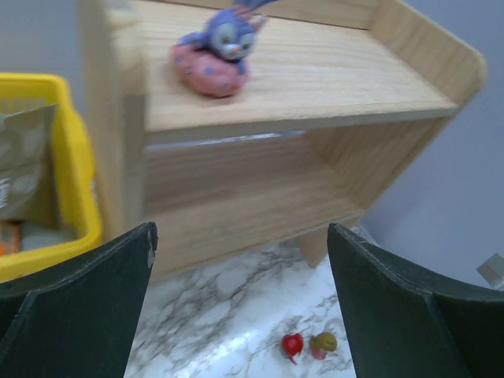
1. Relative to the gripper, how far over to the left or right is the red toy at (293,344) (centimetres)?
7 cm right
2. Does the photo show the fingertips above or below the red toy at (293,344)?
above
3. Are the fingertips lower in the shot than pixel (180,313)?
no
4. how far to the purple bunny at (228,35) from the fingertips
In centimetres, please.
13 cm
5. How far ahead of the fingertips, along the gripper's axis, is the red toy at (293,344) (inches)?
2 in
